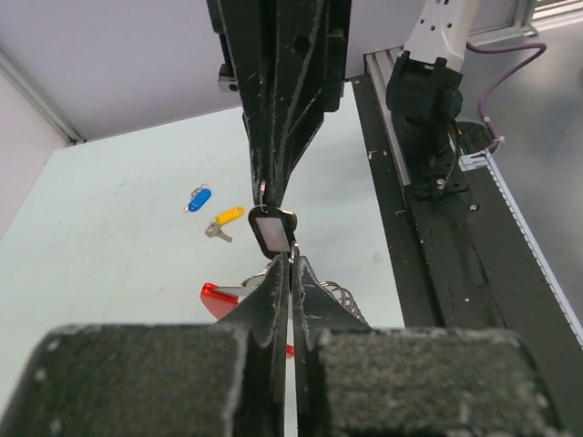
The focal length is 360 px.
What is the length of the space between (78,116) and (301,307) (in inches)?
37.82

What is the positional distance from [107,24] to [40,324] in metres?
0.564

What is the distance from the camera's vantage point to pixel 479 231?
44.3 centimetres

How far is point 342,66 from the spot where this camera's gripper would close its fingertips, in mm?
125

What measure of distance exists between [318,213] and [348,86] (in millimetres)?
322

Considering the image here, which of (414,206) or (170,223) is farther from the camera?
(170,223)

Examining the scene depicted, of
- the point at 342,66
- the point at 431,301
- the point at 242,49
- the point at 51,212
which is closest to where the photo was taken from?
the point at 242,49

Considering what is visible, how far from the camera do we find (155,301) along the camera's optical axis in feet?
1.660

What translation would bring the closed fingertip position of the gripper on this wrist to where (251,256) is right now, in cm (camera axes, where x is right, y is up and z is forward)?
(-6.0, -3.3, 36.2)

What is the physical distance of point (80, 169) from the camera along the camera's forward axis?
75.7 cm

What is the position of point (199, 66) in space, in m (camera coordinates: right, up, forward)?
(-0.203, 0.332, 0.756)

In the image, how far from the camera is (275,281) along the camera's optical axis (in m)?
0.112

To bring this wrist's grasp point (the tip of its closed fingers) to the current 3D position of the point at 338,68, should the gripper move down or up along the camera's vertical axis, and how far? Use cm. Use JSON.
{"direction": "up", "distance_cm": 10.6}

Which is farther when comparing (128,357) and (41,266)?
(41,266)

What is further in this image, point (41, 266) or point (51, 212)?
point (51, 212)

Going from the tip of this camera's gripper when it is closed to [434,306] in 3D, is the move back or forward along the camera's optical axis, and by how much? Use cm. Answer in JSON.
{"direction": "forward", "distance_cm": 26.0}

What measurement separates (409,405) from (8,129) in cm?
94.9

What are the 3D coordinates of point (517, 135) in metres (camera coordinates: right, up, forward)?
(0.332, 0.128, 0.524)

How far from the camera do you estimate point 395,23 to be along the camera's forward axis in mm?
699

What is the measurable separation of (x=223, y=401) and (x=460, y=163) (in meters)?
0.553

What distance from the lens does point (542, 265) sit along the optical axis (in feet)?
1.315

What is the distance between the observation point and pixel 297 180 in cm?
58.0

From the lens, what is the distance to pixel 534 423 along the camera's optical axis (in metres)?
0.029

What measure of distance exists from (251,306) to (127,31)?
79.4cm

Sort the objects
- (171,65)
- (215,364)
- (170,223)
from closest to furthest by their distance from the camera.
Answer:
(215,364)
(170,223)
(171,65)

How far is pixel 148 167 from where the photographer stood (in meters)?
0.703

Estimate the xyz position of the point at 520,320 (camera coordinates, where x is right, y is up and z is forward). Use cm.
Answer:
(23.7, -10.5, 37.0)
